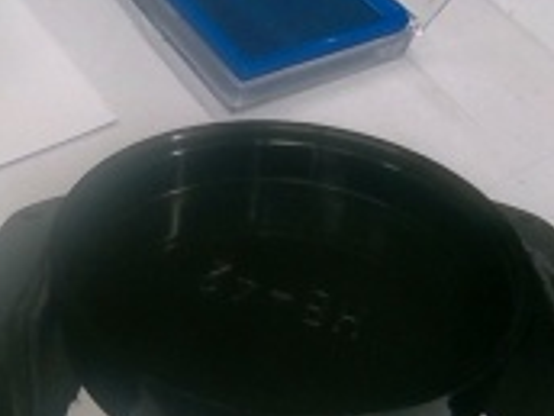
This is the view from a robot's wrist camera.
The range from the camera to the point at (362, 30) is 26.2 cm.
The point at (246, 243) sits 9.3 cm from the camera.
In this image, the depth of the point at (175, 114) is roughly 23.1 cm.
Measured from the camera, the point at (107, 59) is 23.9 cm away.
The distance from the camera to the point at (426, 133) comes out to 25.9 cm.
